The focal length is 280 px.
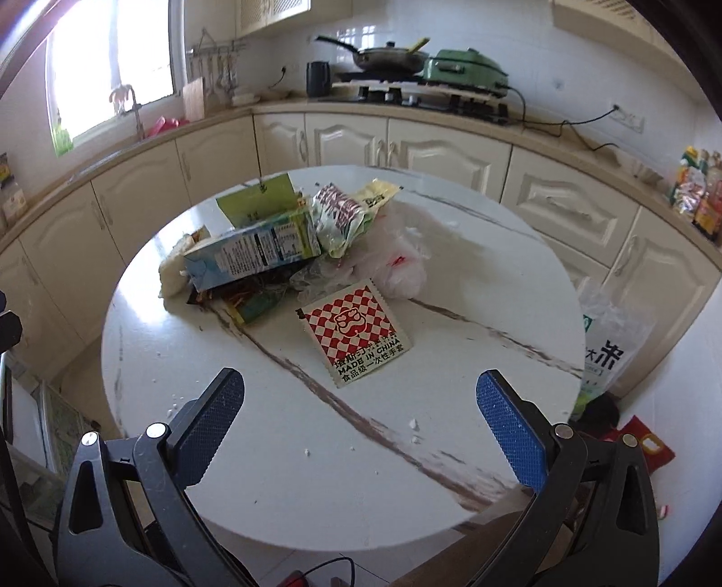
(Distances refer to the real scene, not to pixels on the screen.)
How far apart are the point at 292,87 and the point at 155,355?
79.56 inches

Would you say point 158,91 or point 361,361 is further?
point 158,91

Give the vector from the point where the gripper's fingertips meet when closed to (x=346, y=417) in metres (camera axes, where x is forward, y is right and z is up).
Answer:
(0.034, -0.008, -0.043)

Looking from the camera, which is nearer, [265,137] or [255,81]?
[265,137]

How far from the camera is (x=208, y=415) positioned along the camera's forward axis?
0.239ft

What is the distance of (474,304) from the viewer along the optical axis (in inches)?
9.16

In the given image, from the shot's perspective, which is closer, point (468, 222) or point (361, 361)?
point (361, 361)

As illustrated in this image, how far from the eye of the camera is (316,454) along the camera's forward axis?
14.5 cm

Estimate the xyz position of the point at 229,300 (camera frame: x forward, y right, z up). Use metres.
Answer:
(0.234, -0.116, -0.008)

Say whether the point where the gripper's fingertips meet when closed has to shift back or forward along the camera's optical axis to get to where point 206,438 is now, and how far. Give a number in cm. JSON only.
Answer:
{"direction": "back", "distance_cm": 6.0}

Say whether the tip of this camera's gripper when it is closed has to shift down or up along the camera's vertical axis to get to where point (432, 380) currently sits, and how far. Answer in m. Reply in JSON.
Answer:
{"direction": "down", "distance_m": 0.025}

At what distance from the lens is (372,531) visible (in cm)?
11.0

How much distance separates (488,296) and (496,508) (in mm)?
182

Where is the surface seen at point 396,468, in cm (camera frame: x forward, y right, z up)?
(13.8, 2.2, -10.3)

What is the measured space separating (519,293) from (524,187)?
56.7 centimetres

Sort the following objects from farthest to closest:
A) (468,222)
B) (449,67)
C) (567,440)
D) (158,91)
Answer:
(158,91), (449,67), (468,222), (567,440)

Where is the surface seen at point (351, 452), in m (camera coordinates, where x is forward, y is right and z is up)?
(0.146, -0.004, -0.095)

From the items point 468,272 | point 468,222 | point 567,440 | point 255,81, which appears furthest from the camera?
point 255,81

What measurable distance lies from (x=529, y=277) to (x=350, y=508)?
27.3 cm

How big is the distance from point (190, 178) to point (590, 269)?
5.206ft

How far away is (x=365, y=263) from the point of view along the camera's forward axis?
0.23 meters

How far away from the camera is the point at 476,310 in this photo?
0.23 m

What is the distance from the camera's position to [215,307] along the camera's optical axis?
230 mm

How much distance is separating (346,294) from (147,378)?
182 millimetres

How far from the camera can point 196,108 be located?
103.3 centimetres

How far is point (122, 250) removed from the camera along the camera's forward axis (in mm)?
901

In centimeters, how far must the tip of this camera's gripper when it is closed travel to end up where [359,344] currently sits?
6.6
